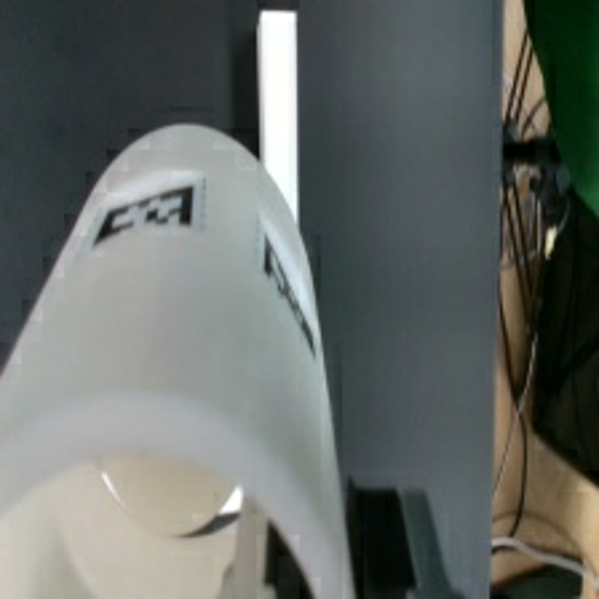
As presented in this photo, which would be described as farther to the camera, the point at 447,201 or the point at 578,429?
the point at 578,429

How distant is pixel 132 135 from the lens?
10.50 inches

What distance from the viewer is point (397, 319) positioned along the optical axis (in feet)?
1.01

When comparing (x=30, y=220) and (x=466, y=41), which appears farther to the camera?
(x=466, y=41)

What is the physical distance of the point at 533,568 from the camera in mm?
1168

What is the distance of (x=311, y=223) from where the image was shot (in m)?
0.29

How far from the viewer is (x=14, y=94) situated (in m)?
0.25

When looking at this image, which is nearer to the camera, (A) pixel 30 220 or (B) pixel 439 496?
(A) pixel 30 220

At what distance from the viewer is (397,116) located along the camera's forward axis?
0.30m

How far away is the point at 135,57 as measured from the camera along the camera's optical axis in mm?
264

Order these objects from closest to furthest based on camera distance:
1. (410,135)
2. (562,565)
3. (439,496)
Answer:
(410,135) → (439,496) → (562,565)

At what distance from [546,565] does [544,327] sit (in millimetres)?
373

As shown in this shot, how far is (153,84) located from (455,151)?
0.688 ft

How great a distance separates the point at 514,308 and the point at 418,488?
3.038 ft

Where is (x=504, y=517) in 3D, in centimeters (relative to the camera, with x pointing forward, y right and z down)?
(115.0, 54.3, 34.0)

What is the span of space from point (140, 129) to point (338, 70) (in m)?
0.13

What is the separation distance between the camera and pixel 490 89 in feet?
1.02

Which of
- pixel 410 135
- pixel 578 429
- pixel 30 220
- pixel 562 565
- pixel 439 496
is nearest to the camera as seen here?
pixel 30 220

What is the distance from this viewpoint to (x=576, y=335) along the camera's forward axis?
1077mm

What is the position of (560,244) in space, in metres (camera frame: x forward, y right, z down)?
(1.108, 0.670, -0.074)

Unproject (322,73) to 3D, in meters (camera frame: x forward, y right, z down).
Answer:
(0.286, 0.012, -0.084)

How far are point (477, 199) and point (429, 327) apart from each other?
0.06m

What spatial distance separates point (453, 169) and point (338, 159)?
0.09 metres
